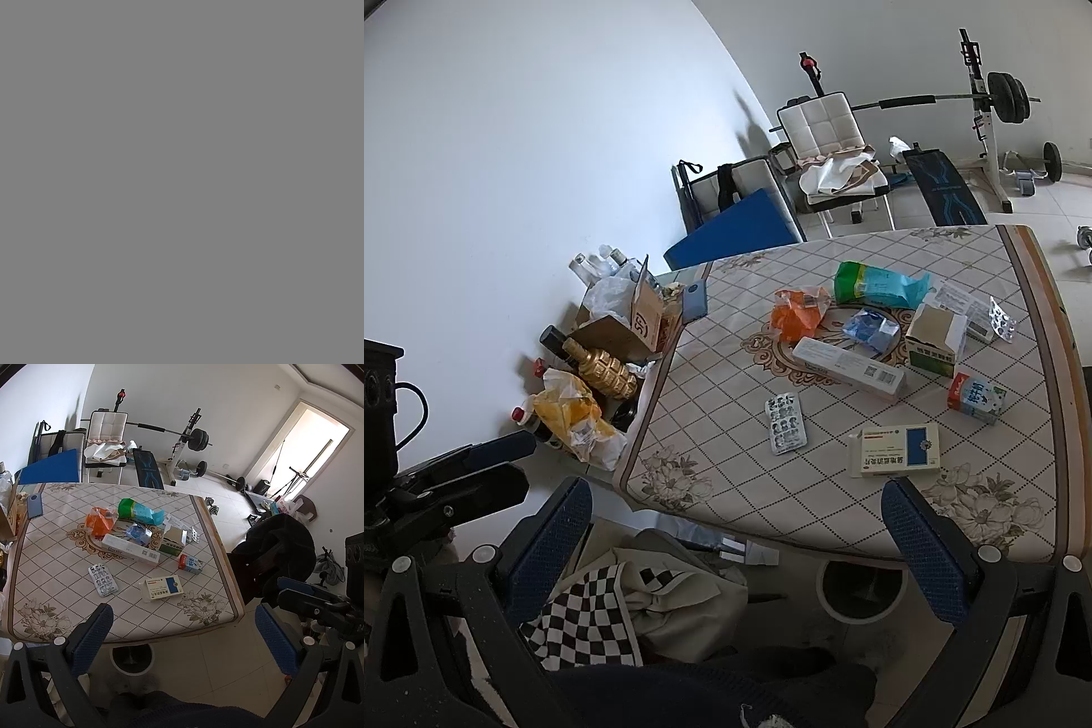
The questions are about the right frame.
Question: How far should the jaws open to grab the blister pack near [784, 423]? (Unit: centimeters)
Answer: 3.0 cm

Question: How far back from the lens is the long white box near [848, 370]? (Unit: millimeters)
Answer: 278 mm

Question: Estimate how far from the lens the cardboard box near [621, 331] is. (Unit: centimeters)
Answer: 36.1 cm

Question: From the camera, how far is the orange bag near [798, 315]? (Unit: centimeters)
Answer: 32.5 cm

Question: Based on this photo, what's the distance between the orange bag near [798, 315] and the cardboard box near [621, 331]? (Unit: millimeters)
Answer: 189 mm

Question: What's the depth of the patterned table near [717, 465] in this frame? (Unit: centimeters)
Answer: 29.9 cm

